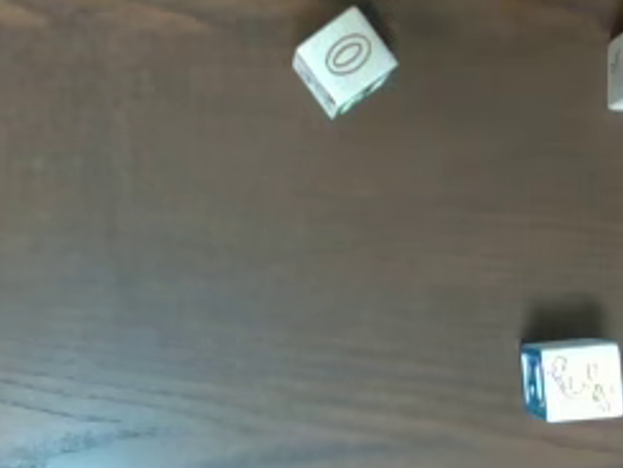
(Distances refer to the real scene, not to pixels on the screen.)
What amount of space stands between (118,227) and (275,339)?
8.8cm

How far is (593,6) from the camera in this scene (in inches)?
15.43

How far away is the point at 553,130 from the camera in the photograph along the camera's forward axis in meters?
0.39

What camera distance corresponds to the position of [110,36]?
1.233 feet

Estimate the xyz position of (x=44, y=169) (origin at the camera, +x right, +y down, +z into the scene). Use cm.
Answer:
(-12.3, -3.0, 37.0)

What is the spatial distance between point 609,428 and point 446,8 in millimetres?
197

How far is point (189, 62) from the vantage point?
378mm

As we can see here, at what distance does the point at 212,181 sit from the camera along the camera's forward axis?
0.38 meters

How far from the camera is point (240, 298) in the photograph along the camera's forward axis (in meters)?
0.37

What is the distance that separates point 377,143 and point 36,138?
154mm

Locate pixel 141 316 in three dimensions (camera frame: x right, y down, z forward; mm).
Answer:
(-78, 38, 369)

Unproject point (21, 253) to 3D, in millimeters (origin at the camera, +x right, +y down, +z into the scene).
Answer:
(-134, 8, 367)

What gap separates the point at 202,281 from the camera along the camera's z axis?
1.222ft

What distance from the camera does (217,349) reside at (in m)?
0.37

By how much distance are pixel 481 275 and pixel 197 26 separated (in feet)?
0.55

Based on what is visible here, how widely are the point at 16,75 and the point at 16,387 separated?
0.14 m

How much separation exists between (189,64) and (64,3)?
0.06 meters

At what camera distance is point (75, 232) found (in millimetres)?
369
